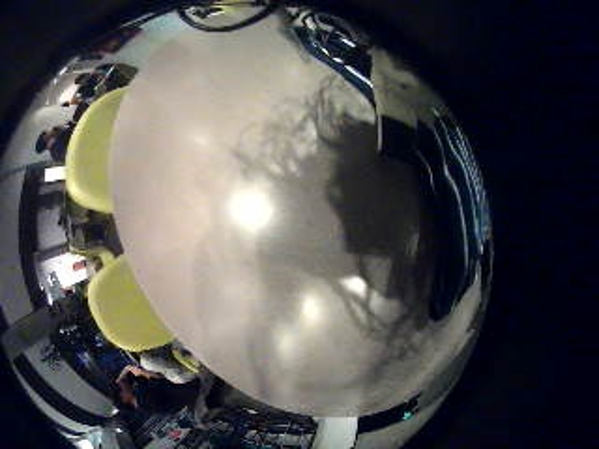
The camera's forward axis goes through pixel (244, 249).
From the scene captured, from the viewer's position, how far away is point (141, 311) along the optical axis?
0.518m

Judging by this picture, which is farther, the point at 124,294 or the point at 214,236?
the point at 124,294

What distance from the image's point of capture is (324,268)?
0.210ft

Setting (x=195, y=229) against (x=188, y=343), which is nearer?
(x=195, y=229)

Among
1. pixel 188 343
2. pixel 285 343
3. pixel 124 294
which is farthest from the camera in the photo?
pixel 124 294

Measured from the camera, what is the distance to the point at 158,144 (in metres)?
0.088

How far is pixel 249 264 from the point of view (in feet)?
0.266

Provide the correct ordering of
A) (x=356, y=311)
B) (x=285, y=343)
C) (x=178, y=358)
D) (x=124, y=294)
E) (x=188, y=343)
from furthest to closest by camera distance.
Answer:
(x=178, y=358)
(x=124, y=294)
(x=188, y=343)
(x=285, y=343)
(x=356, y=311)

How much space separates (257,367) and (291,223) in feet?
0.417

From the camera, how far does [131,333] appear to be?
445 mm

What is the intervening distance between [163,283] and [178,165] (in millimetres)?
106

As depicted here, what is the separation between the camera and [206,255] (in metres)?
0.092

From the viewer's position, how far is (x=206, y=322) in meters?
0.112

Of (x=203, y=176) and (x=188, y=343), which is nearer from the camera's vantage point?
(x=203, y=176)

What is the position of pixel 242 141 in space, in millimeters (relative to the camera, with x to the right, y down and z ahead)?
(-1, -59, 64)

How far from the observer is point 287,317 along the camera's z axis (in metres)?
0.080

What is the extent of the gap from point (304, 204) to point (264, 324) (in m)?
0.078

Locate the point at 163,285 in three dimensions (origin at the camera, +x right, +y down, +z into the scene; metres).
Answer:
(-0.079, 0.036, 0.124)

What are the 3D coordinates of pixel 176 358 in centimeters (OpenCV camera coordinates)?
(-56.3, 92.3, 91.4)

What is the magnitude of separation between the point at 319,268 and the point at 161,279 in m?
0.133

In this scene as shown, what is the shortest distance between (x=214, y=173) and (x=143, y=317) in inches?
28.43

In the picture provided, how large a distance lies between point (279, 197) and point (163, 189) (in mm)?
88

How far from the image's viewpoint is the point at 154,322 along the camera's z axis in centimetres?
54.6
